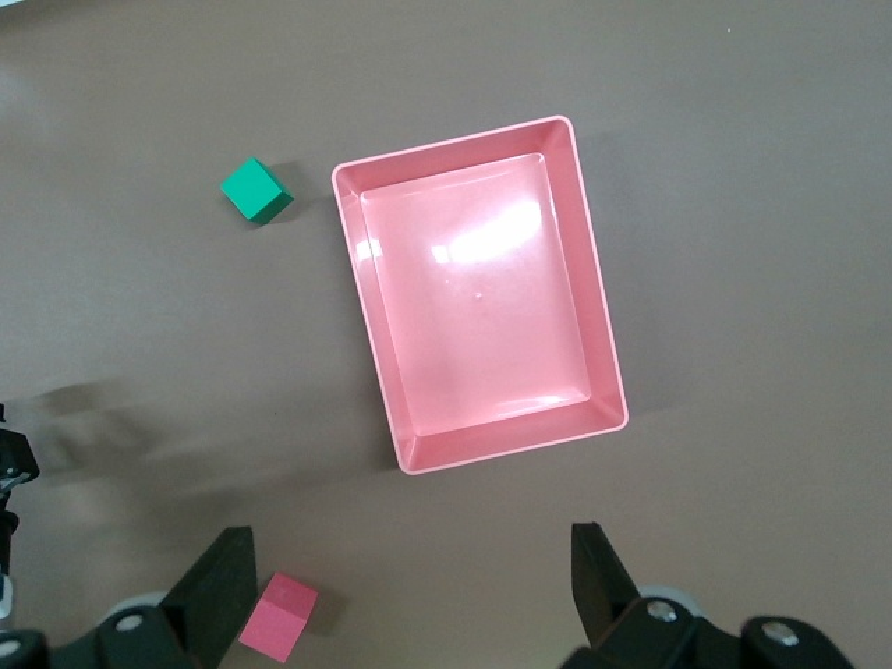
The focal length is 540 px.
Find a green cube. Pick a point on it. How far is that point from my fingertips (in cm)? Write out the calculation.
Where the fingertips would meet: at (413, 533), depth ≈ 16.4 cm
Green cube: at (258, 191), depth ≈ 57.6 cm
Forward = object depth - fingertip depth = 57.6 - 16.4 = 41.2 cm
Right of the fingertips ≈ -19.4 cm
Down from the fingertips ≈ -21.5 cm
Total distance = √(forward² + right² + down²) = √(41.2² + (-19.4)² + (-21.5)²) = 50.4 cm
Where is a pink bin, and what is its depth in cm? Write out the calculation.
Position in the image: (595, 287)
Edge pixels: (449, 141), (518, 451)
Apparent size = √((518 - 449)² + (451 - 141)²) = 318 px
Actual size ≈ 32.4 cm
Distance from the camera = focal length · actual size / apparent size = 540 · 32.4 / 318 = 55.0 cm
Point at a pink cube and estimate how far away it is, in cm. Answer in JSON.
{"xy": [279, 618], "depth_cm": 60.5}
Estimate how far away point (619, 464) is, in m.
0.66
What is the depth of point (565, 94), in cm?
61.1
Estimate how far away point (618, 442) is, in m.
0.65
